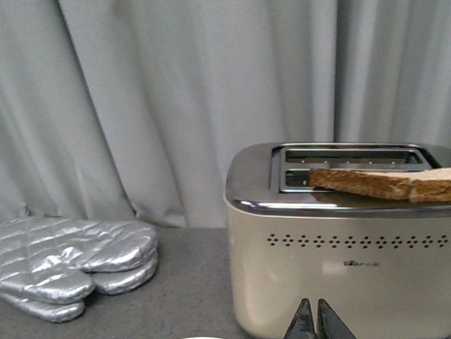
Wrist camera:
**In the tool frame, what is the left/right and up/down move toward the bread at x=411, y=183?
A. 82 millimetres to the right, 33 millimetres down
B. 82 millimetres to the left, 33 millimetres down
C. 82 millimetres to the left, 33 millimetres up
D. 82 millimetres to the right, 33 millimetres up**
A

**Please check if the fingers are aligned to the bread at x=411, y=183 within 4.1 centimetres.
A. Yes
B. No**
B

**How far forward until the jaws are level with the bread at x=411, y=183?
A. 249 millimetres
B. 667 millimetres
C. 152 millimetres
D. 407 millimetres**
C

